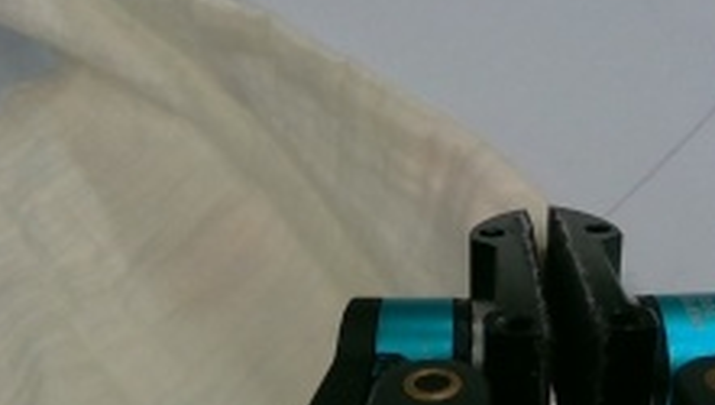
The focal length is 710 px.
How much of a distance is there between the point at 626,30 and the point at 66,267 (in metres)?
0.200

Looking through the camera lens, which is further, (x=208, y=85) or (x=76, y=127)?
(x=76, y=127)

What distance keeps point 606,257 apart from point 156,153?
0.207 m

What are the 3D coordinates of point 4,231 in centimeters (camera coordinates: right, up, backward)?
(-12.3, -1.1, -26.9)

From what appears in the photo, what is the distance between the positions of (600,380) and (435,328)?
0.068ft

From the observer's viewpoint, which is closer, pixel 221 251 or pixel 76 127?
pixel 221 251

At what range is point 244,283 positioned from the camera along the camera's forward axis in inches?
8.50

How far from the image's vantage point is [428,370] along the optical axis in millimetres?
72

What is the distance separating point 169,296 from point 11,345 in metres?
0.054

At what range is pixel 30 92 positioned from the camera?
0.320 m

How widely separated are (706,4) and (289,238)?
0.504 feet

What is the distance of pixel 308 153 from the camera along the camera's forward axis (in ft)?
0.720

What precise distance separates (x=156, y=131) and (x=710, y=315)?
232 mm

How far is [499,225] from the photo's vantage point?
4.41 inches

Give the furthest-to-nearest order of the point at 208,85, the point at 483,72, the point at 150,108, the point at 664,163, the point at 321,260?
the point at 150,108
the point at 208,85
the point at 483,72
the point at 321,260
the point at 664,163

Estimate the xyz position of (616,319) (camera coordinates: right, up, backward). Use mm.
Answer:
(29, -13, -75)

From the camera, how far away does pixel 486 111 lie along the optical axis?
224 millimetres

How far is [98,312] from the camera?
0.230m

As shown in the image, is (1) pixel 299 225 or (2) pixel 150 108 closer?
(1) pixel 299 225

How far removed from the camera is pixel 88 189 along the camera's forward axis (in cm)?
26.8

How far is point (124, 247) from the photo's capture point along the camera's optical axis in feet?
0.796

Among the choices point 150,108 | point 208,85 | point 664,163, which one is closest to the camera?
point 664,163

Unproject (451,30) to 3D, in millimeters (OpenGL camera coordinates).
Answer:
(34, 61, -254)
